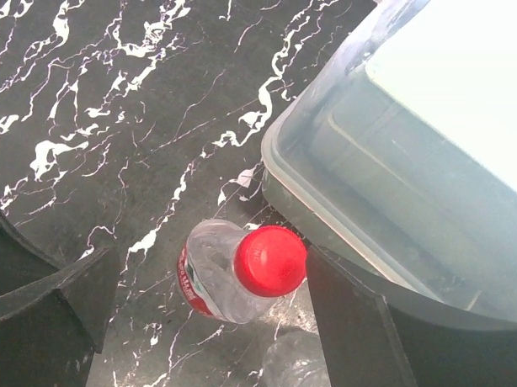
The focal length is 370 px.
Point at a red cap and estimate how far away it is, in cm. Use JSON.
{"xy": [269, 261], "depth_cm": 15.5}
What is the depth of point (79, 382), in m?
0.107
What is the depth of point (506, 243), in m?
0.167
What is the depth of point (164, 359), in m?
0.307
